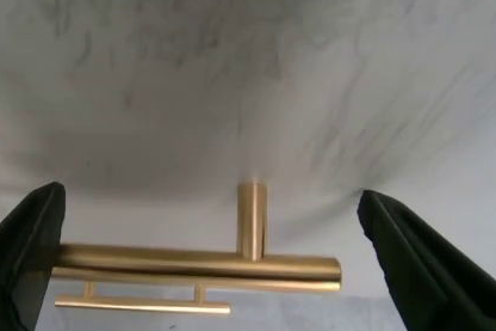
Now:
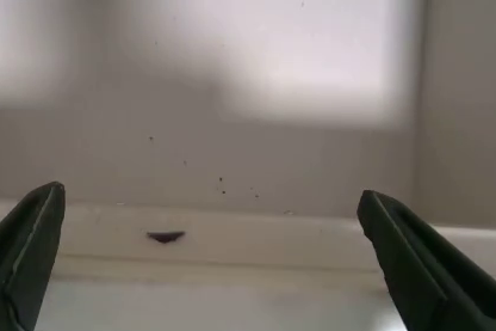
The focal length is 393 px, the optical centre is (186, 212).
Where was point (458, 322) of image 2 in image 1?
on the gripper
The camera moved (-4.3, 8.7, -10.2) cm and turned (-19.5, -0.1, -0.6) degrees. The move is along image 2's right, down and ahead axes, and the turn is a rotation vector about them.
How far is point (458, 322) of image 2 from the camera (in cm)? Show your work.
Match in image 1: it moves with the camera, so can't triangulate
Depth by eye ≈ 8.5 cm
